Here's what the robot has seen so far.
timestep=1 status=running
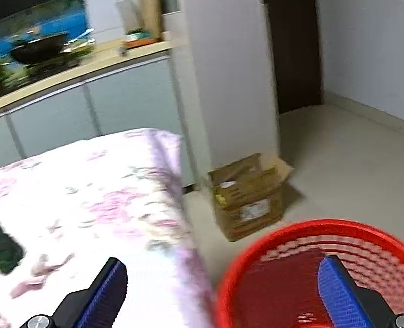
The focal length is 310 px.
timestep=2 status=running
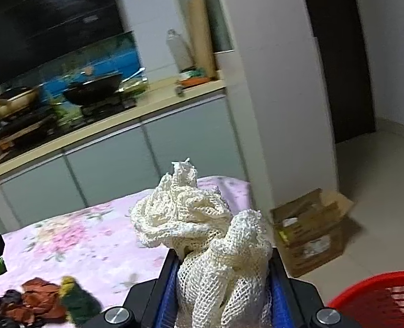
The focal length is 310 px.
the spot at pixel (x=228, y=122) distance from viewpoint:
54 in
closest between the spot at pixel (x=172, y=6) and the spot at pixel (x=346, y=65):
the spot at pixel (x=172, y=6)
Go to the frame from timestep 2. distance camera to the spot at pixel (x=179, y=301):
4 in
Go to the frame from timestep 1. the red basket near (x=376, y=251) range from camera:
11 in
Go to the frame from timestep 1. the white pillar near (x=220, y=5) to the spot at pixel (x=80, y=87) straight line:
25 in
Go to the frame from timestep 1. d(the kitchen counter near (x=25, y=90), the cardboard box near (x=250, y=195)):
40 in
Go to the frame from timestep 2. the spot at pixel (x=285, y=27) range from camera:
40 in
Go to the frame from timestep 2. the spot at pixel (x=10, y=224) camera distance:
49 in
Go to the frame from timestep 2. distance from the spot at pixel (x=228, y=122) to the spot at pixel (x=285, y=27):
20 in
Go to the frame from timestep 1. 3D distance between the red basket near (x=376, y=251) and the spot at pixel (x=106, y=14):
70 in
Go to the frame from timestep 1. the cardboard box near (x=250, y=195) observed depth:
47 in
